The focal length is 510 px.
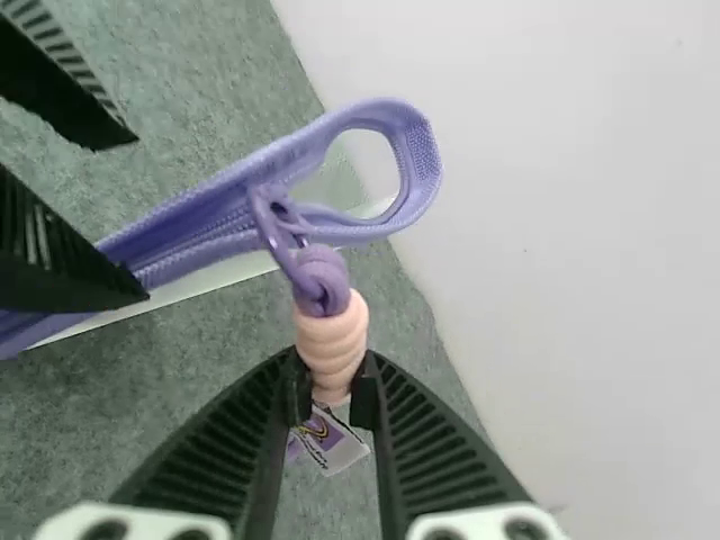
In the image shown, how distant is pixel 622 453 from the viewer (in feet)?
1.784

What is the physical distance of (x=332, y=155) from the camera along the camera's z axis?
1.681 feet

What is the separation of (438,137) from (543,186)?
0.108 meters

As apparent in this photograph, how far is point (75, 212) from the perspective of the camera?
300 millimetres

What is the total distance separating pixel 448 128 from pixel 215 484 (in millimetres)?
443

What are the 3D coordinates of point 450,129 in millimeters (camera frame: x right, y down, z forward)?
(74, -133, 478)

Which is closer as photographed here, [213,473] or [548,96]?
[213,473]

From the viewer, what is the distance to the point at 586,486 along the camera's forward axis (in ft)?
1.919

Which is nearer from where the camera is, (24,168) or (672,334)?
(24,168)

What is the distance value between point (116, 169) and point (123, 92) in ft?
0.193

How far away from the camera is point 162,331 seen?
32.3 cm

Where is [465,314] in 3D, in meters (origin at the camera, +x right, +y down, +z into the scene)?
(0.102, 0.048, 0.558)

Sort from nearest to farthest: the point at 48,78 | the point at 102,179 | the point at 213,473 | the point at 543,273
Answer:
the point at 213,473
the point at 48,78
the point at 102,179
the point at 543,273

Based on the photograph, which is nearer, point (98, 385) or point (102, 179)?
point (98, 385)

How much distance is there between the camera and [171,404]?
315 millimetres

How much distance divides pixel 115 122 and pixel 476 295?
1.474ft

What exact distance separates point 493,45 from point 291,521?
16.04 inches

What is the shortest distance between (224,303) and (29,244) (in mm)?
271

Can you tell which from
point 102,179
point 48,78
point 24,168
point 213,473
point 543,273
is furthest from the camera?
point 543,273

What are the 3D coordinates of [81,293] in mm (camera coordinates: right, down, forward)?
(-63, 5, 110)

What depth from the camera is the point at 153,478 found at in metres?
0.077

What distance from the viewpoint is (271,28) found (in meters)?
0.489

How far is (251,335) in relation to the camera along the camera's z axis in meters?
0.376
